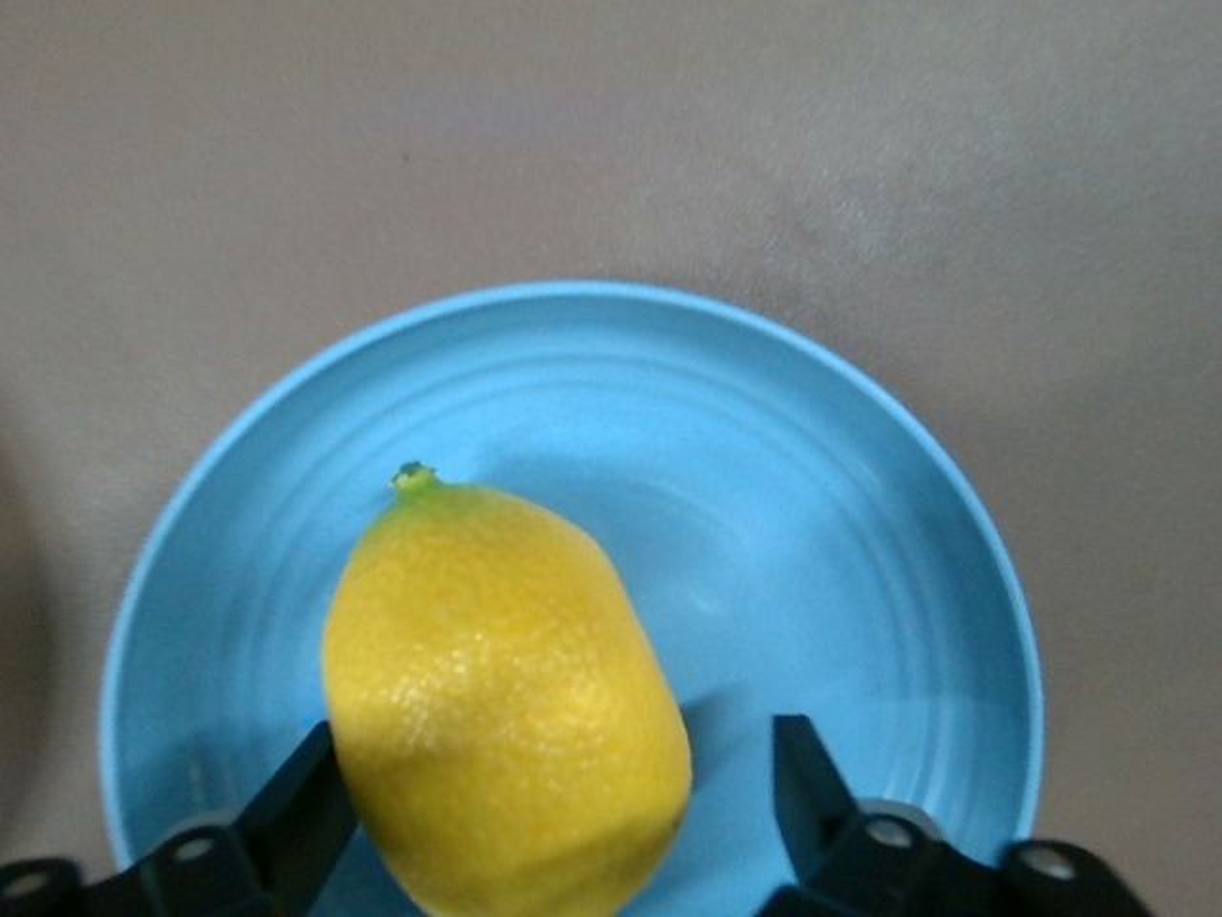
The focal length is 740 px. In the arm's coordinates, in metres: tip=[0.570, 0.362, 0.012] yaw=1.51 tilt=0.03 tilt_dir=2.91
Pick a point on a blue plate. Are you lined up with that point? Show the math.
Blue plate: pixel (839, 516)
Where the gripper would land: (567, 730)
Offset right in the image ≈ 0.058 m
Offset up in the image ≈ 0.048 m
Image right, in the arm's axes = (cos(yaw), sin(yaw)) = (cos(1.51), sin(1.51)) = (0.061, 0.998)
Image up, in the arm's axes = (-sin(yaw), cos(yaw)) = (-0.998, 0.061)
Move = offset right × image right + offset up × image up = 0.058 × (0.061, 0.998) + 0.048 × (-0.998, 0.061) = (-0.044, 0.061) m
New position = tip + move = (0.570, 0.362) + (-0.044, 0.061) = (0.526, 0.423) m
Length of the move = √((-0.044)² + 0.061²) = 0.075 m
Lined up (within 0.02 m)? 0.075 ≥ 0.02, so no
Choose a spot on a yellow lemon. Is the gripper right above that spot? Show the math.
Yellow lemon: pixel (503, 698)
Where the gripper would land: (567, 730)
Offset right in the image ≈ -0.008 m
Offset up in the image ≈ 0.027 m
Image right, in the arm's axes = (cos(yaw), sin(yaw)) = (cos(1.51), sin(1.51)) = (0.061, 0.998)
Image up, in the arm's axes = (-sin(yaw), cos(yaw)) = (-0.998, 0.061)
Move = offset right × image right + offset up × image up = -0.008 × (0.061, 0.998) + 0.027 × (-0.998, 0.061) = (-0.027, -0.006) m
New position = tip + move = (0.570, 0.362) + (-0.027, -0.006) = (0.543, 0.356) m
Length of the move = √((-0.027)² + (-0.006)²) = 0.028 m
Lined up (within 0.02 m)? 0.028 ≥ 0.02, so no
